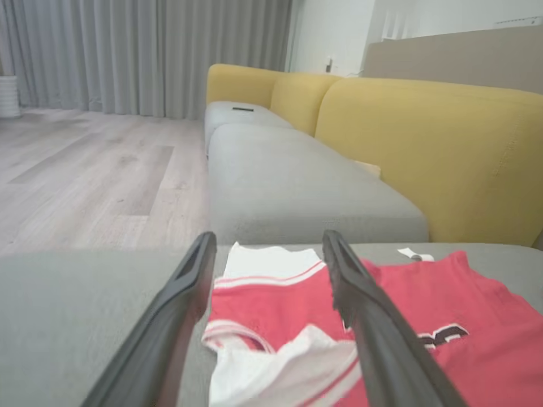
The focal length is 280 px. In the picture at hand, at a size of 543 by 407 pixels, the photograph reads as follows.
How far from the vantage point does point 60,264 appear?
0.35m

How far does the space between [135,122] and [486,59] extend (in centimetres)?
303.6

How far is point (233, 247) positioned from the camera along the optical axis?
43.0 centimetres

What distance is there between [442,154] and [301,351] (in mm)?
775

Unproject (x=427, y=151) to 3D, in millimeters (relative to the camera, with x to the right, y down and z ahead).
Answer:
(468, -157, 835)

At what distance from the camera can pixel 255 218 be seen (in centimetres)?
63.1

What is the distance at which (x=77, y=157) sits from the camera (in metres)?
1.78

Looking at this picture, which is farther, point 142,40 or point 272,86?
point 142,40

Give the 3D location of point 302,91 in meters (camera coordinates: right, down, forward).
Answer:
(0.210, -0.749, 1.882)

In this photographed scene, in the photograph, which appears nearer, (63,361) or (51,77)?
(63,361)

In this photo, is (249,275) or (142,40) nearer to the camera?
(249,275)

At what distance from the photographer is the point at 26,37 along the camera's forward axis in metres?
2.88

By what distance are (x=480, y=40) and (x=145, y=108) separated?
3.43m

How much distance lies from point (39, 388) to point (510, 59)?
1351mm

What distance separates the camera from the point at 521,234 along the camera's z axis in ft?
2.44

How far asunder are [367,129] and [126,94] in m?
3.22

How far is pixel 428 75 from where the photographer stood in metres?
1.27

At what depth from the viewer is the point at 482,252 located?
52.4cm

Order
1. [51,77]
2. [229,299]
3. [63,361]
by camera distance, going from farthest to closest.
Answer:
1. [51,77]
2. [229,299]
3. [63,361]

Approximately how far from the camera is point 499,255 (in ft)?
1.70

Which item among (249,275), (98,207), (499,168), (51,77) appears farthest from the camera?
(51,77)

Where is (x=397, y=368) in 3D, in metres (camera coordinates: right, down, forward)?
(0.025, 0.033, 0.054)

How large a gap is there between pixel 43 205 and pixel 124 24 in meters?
2.81
